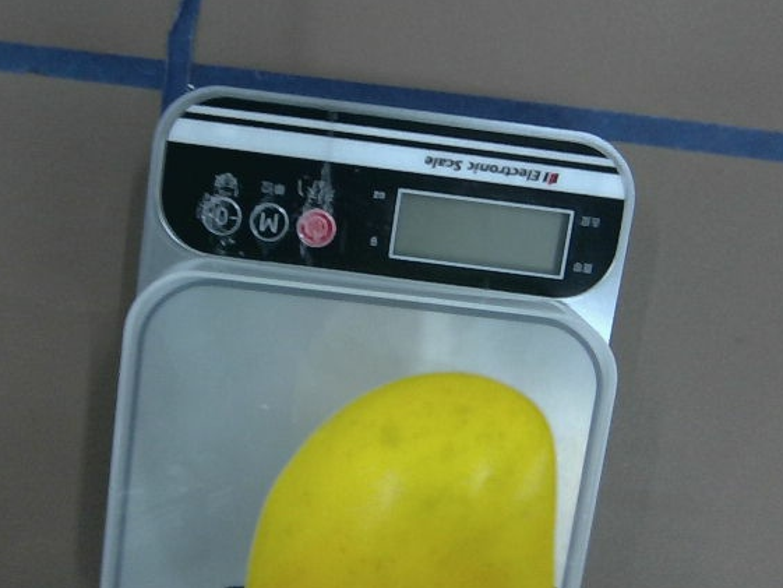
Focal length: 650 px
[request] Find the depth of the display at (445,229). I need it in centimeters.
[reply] Depth: 20 cm.
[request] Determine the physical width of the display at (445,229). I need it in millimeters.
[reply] I'd estimate 21 mm.
